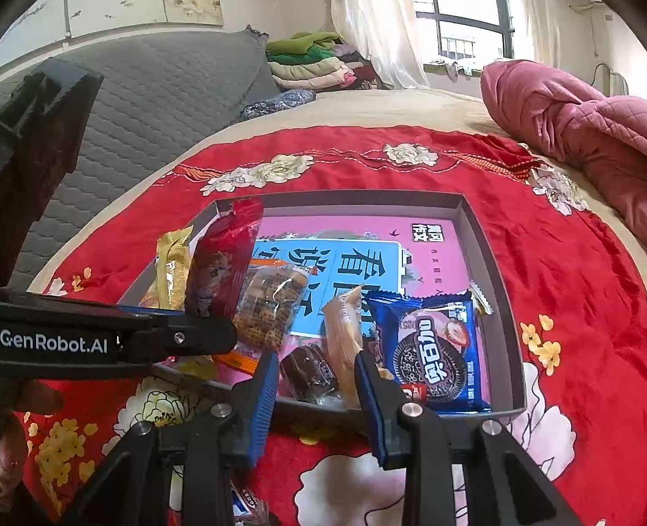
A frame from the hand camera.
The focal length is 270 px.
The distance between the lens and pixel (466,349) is 121 mm.
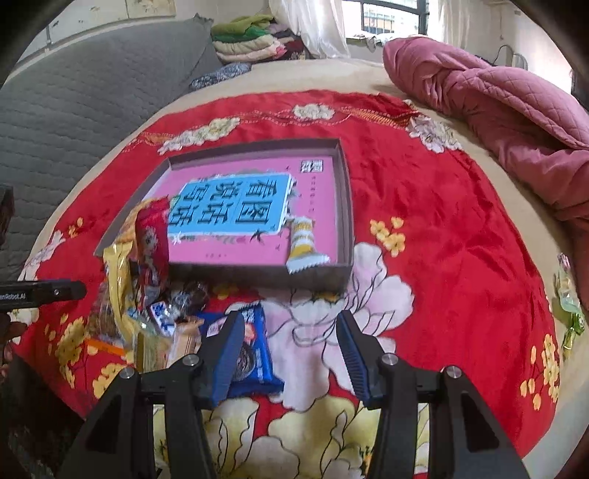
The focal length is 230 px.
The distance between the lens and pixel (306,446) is 111 mm.
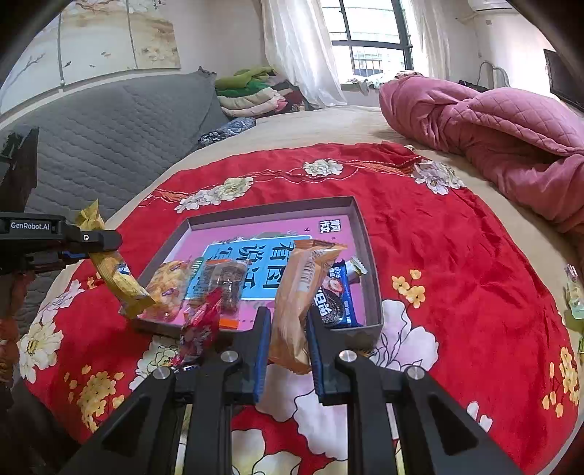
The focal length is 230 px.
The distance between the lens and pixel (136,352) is 208 mm.
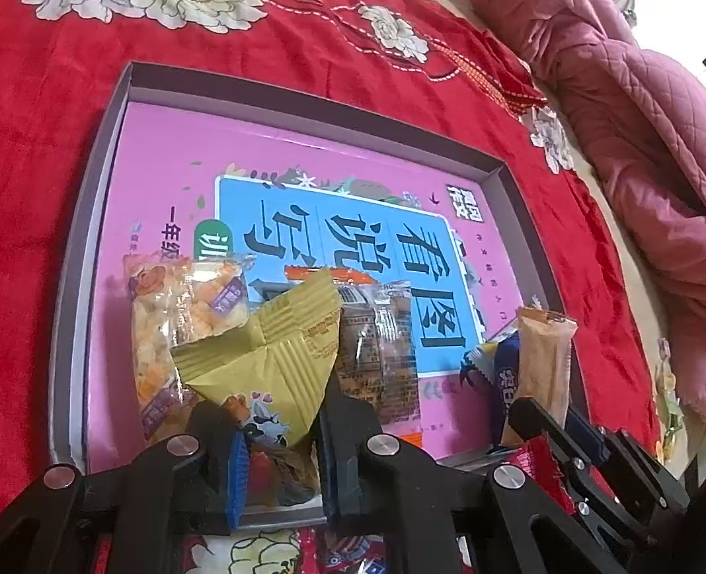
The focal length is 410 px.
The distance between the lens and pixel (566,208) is 444 mm.
